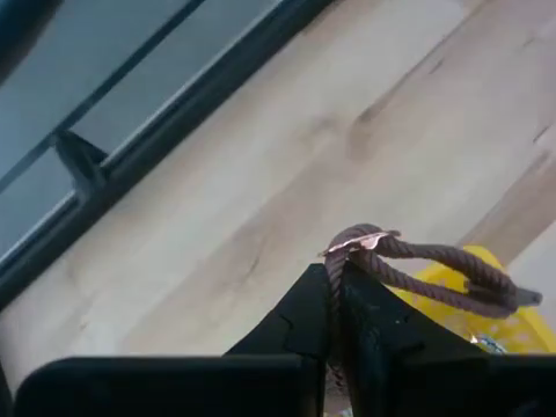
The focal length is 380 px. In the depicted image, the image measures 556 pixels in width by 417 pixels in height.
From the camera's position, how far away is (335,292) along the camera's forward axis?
0.09 metres

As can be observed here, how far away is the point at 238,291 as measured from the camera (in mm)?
247

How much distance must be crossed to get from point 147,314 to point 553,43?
32.1cm

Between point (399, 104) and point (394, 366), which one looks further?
point (399, 104)

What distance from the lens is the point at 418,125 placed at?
0.24 m

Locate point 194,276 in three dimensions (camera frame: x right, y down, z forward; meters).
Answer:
(-0.058, 0.047, 0.263)

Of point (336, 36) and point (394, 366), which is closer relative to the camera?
point (394, 366)

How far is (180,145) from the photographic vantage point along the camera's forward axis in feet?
1.01

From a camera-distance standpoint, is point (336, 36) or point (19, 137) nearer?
point (336, 36)

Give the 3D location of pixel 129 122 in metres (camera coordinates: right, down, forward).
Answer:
(-0.129, -0.075, 0.334)

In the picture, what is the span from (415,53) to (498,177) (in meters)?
0.11

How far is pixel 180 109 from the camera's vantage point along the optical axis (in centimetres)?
29.8

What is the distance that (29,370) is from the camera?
28.6 cm

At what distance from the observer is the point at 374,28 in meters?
0.28

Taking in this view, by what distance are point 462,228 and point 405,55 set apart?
13.2 cm

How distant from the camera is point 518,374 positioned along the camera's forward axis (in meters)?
0.03

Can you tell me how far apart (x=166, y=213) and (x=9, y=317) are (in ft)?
0.52
